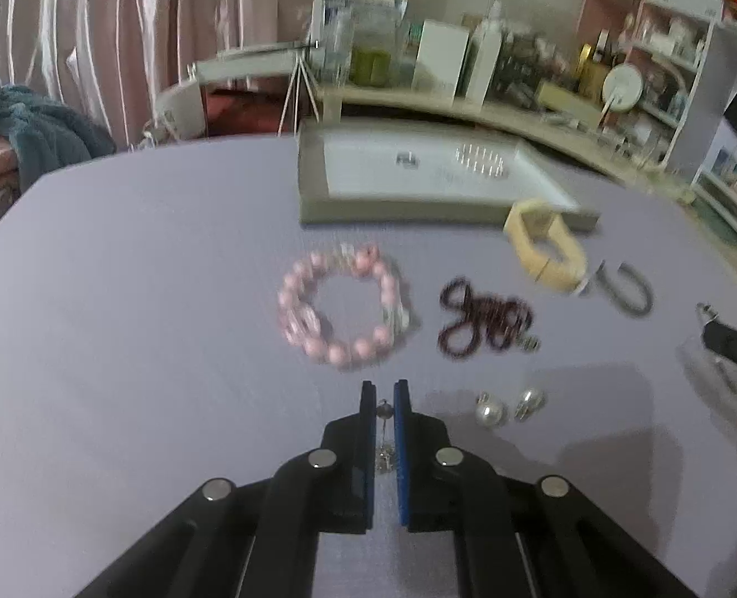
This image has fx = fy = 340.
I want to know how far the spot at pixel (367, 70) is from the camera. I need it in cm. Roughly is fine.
About 62 cm.

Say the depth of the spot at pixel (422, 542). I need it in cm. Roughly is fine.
About 12 cm.

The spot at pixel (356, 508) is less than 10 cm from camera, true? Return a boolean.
True

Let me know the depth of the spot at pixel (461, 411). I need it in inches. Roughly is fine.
About 6 in.

